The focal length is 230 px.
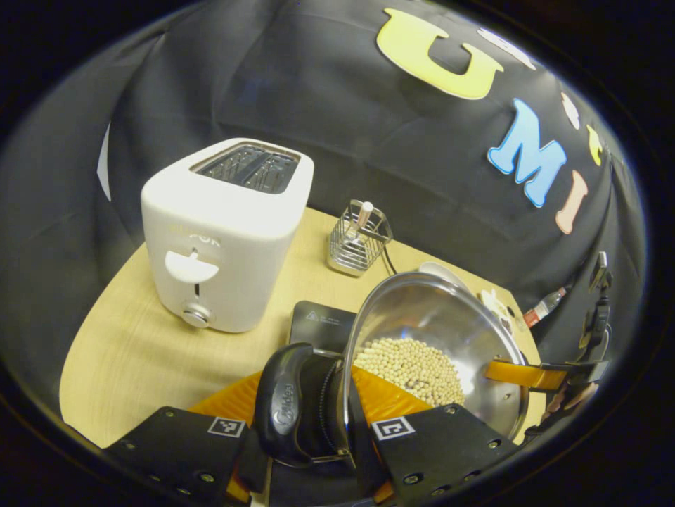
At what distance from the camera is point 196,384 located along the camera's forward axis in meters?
0.156

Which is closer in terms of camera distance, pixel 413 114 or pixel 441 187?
pixel 413 114

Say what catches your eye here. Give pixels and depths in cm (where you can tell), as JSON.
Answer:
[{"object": "steel pot", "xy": [433, 318], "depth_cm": 24.9}, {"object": "wire basket", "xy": [358, 239]}, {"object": "black induction cooktop", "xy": [323, 325], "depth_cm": 23.1}, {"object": "white toaster", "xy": [221, 232], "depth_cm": 12.5}]

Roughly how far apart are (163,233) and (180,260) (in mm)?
25

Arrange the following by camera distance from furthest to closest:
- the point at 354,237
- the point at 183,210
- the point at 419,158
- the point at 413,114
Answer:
1. the point at 419,158
2. the point at 413,114
3. the point at 354,237
4. the point at 183,210

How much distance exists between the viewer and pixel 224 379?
0.176 metres

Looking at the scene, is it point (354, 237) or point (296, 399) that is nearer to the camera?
point (296, 399)

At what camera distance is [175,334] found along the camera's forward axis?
0.185m

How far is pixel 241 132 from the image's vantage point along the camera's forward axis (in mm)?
382

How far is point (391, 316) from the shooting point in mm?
228

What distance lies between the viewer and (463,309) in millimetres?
248

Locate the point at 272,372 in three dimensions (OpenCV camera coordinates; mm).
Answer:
(-28, 61, 86)

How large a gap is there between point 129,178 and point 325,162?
51.4 centimetres

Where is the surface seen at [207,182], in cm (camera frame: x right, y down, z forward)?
(-9.6, -6.2, 14.1)

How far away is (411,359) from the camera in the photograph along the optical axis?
21.2 cm

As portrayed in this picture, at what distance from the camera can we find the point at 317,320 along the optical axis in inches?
9.21

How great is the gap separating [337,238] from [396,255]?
0.675ft

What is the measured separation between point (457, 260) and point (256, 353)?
70.7 cm
